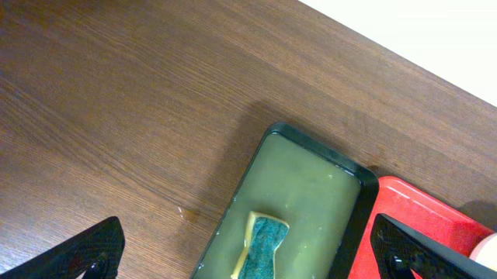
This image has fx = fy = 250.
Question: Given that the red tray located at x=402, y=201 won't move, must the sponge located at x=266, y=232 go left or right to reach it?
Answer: right

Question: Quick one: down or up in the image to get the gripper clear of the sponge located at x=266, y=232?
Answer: up

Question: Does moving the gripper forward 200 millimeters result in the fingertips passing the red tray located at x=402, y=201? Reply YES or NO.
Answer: NO

